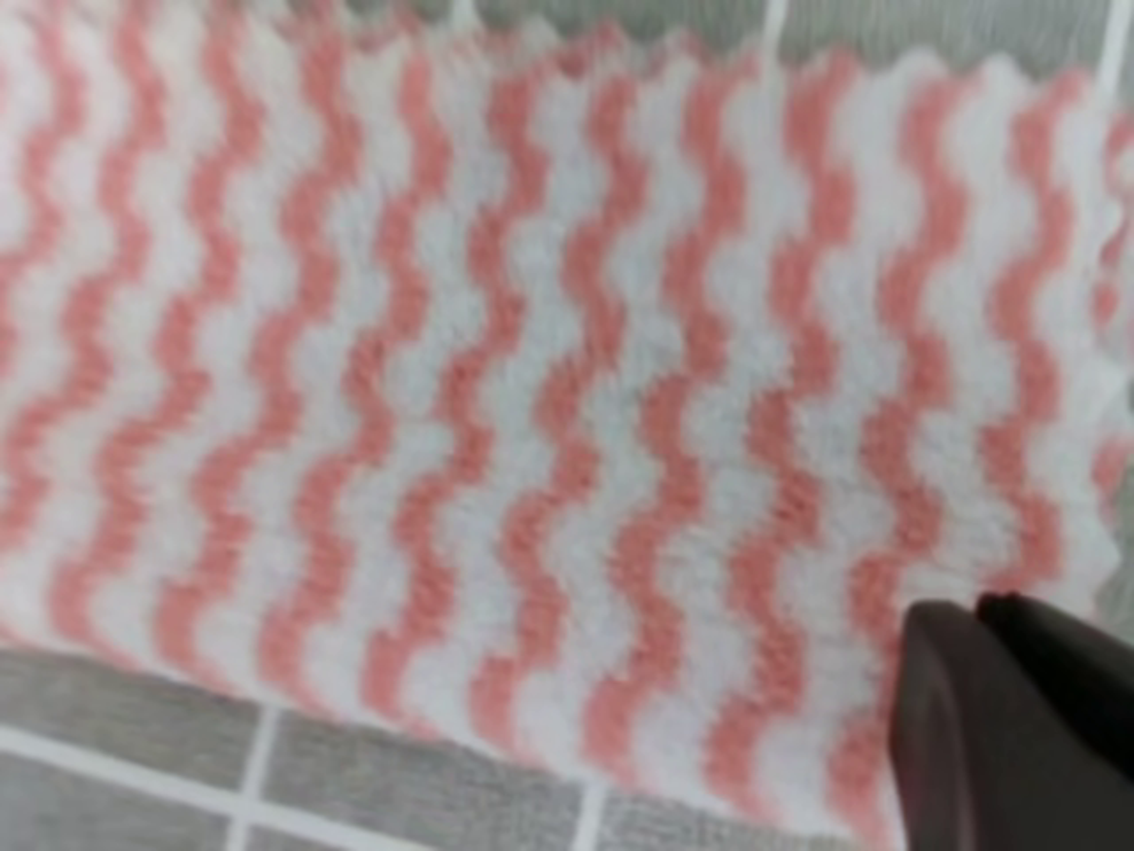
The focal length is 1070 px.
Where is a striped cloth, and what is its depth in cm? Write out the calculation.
Position in the image: (534, 390)
Endpoints: (527, 762), (580, 39)
Size in pixels = √((580 - 527)² + (762 - 39)²) = 725 px
Actual size ≈ 10.8 cm
Distance = focal length × actual size / size in pixels = 1070 × 10.8 / 725 = 15.9 cm
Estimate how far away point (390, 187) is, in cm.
16.8
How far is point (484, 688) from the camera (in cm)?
14.8
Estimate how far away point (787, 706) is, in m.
0.14
